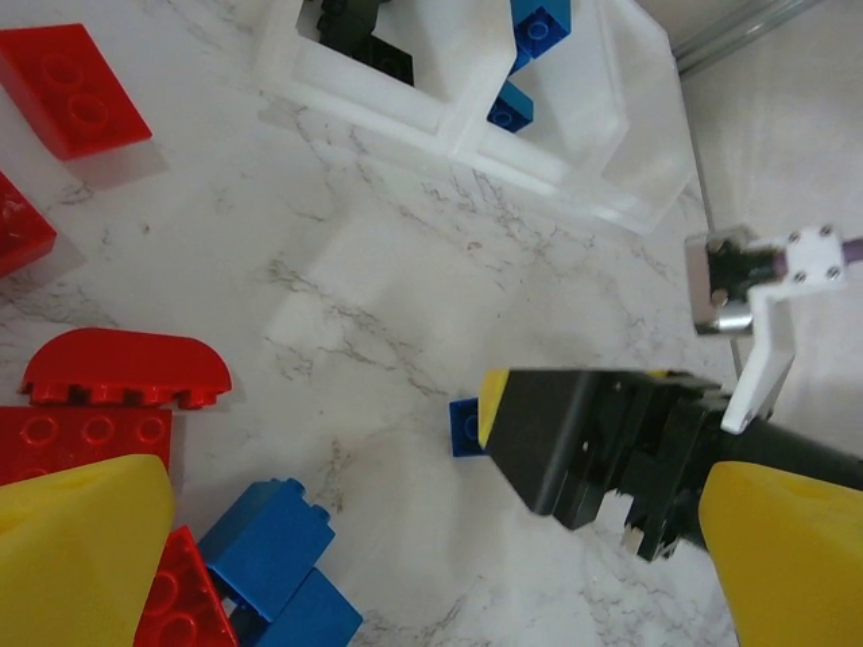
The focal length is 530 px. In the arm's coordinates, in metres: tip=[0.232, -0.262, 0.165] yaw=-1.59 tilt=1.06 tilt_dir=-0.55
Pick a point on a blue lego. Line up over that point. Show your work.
Blue lego: pixel (264, 545)
Spot straight below the gripper: (172, 490)
Gap right in the picture ~ 0.026 m
Gap up in the picture ~ -0.018 m
Picture right, in the arm's axes = (cos(yaw), sin(yaw)) = (cos(-1.59), sin(-1.59)) = (-0.019, -1.000)
Picture up, in the arm's axes = (-sin(yaw), cos(yaw)) = (1.000, -0.019)
Move = gap right * picture right + gap up * picture up = 0.026 * (-0.019, -1.000) + (-0.018) * (1.000, -0.019) = (-0.018, -0.026) m
Goal = tip + move = (0.232, -0.262) + (-0.018, -0.026) = (0.214, -0.288) m
Length of the move = sqrt((-0.018)**2 + (-0.026)**2) = 0.032 m
Lined up to begin with (within 0.02 m)? 0.032 >= 0.02, so no
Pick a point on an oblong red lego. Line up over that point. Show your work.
Oblong red lego: pixel (88, 364)
Spot straight below the gripper: (172, 490)
Gap right in the picture ~ -0.041 m
Gap up in the picture ~ 0.037 m
Picture right, in the arm's axes = (cos(yaw), sin(yaw)) = (cos(-1.59), sin(-1.59)) = (-0.019, -1.000)
Picture up, in the arm's axes = (-sin(yaw), cos(yaw)) = (1.000, -0.019)
Move = gap right * picture right + gap up * picture up = -0.041 * (-0.019, -1.000) + 0.037 * (1.000, -0.019) = (0.038, 0.040) m
Goal = tip + move = (0.232, -0.262) + (0.038, 0.040) = (0.270, -0.222) m
Length of the move = sqrt(0.038**2 + 0.040**2) = 0.055 m
Lined up to begin with (within 0.02 m)? 0.055 >= 0.02, so no
